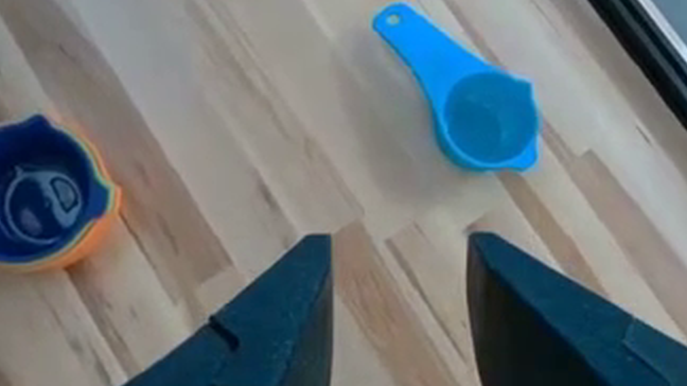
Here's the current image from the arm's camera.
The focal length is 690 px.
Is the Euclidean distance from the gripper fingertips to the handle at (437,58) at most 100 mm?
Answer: no
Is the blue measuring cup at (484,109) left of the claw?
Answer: no
